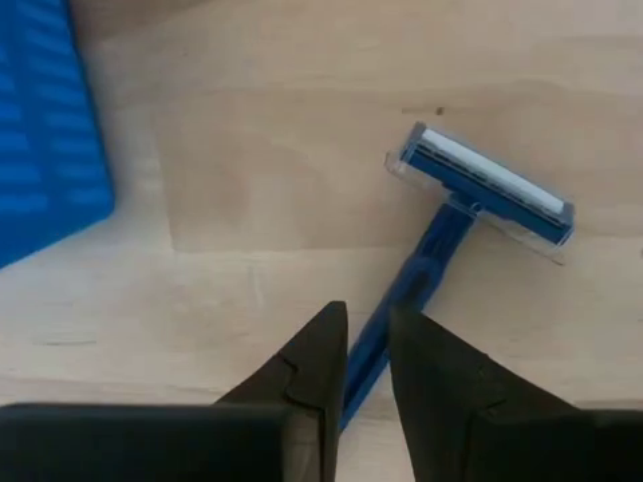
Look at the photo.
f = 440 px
(1) What is the Euclidean distance from the gripper fingertips to the razor at pixel [437, 162]? I need it in mm. A rough figure will do. Return JSON.
Solution: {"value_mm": 41}
(2) What translation, sideways and vertical only, points the jaws at the blue tray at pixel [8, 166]? I need it in mm. A rough figure will do. Return JSON. Use signs: + is left and down.
Solution: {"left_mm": 86, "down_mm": -37}
